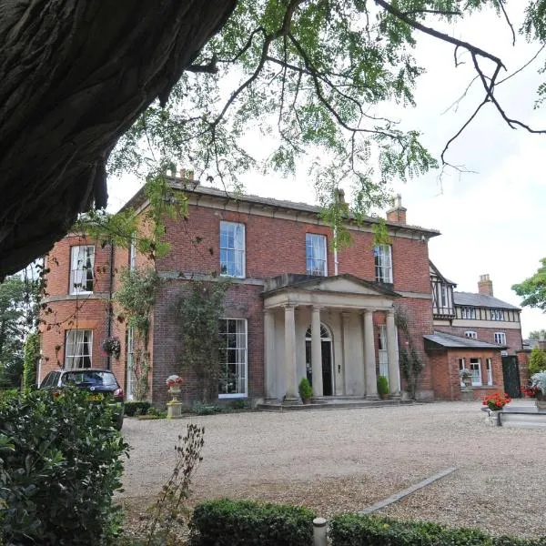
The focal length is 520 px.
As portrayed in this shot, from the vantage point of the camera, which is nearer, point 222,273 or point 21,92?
point 21,92

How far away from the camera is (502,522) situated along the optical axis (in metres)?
4.77

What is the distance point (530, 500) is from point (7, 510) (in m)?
5.20

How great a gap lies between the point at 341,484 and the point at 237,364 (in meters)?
12.7

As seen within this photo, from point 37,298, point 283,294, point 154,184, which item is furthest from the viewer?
point 283,294

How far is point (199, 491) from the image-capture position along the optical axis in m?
6.07

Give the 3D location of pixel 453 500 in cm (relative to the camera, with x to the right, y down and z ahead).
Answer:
(193, 243, 552)

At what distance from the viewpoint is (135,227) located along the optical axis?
23.2 ft

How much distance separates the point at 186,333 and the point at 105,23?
16.1 metres

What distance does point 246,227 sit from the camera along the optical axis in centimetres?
1973

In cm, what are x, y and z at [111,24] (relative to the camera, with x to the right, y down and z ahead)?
(-56, -86, 178)

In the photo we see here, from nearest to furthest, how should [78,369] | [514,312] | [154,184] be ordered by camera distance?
1. [154,184]
2. [78,369]
3. [514,312]

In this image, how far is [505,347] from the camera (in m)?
25.5

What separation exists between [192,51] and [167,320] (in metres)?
15.7

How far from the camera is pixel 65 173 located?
2.08m

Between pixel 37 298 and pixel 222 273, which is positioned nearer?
pixel 37 298

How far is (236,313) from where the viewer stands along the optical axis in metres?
18.8

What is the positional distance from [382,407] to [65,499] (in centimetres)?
1703

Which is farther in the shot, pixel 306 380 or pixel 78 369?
pixel 306 380

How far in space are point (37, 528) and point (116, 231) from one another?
15.0 feet

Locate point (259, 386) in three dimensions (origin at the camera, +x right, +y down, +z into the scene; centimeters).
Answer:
(-48, 415, 1886)

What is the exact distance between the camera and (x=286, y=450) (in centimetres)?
916

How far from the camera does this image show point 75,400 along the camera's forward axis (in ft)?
12.7
